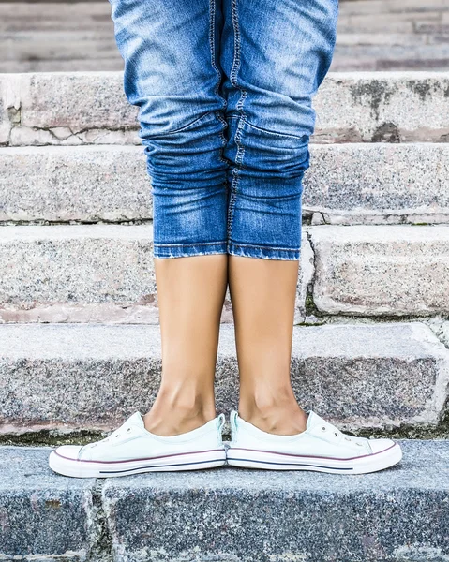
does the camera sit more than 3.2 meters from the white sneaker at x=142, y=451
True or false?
False
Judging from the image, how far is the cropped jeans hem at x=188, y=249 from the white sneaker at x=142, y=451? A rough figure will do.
0.3 meters
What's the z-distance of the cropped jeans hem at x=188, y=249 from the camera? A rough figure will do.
1.5 meters
